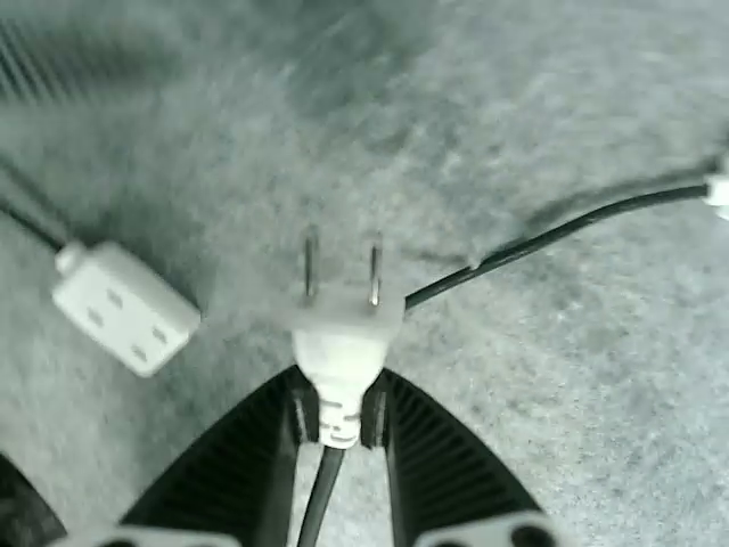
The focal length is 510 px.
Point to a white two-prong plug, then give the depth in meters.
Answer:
[342,341], 0.105 meters

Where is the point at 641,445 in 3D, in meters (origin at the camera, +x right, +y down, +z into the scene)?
(0.130, 0.084, 0.254)

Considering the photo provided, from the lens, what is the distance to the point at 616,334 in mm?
231

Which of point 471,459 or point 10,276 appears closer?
point 471,459

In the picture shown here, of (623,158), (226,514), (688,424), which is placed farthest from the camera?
(688,424)

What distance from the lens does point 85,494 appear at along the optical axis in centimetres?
25.6

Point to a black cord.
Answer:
(570,228)

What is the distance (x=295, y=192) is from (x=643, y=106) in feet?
0.451

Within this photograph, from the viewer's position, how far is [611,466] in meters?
0.257

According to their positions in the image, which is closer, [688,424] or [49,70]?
[49,70]

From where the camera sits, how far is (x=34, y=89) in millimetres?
187

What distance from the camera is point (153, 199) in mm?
203

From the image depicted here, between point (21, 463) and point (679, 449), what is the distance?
323mm

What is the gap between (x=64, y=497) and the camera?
0.838 ft

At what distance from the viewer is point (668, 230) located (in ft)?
0.707

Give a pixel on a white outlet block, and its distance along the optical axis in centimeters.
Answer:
[122, 307], 19.9 centimeters

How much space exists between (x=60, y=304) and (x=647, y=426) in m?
0.266

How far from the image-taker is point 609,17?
185 mm

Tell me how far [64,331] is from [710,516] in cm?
33.7

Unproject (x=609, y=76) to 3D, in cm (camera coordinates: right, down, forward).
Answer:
(8.7, -7.4, 19.3)
